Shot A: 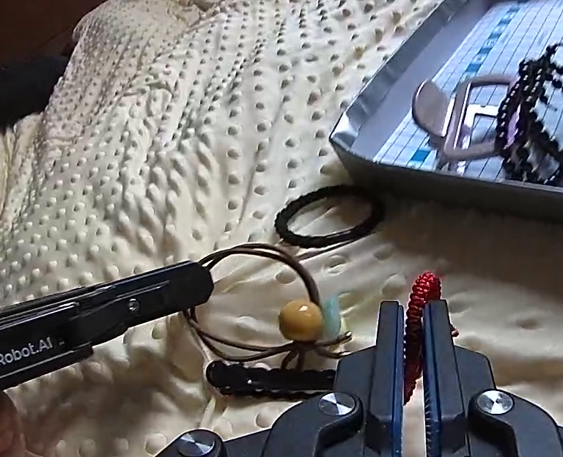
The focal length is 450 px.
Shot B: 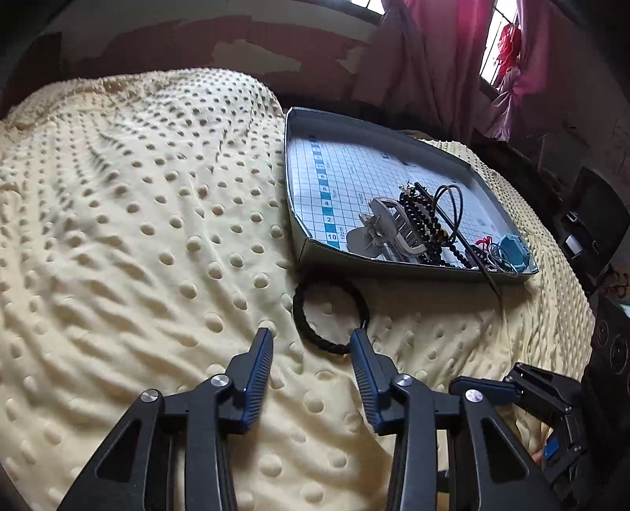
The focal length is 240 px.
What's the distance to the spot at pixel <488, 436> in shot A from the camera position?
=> It's about 6.9 centimetres away.
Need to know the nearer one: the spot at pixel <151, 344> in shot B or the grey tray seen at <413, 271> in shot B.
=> The spot at pixel <151, 344> in shot B is nearer.
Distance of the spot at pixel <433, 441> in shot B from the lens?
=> Somewhere near 4.9 centimetres.
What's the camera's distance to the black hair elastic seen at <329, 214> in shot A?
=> The depth is 24.5 centimetres.
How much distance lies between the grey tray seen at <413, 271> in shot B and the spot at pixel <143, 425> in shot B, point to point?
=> I'd say 18.3 centimetres.
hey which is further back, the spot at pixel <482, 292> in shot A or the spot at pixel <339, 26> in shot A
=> That's the spot at pixel <339, 26> in shot A.
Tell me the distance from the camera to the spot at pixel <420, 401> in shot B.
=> Depth: 6.7 centimetres.
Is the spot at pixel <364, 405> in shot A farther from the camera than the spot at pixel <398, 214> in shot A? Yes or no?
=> No.
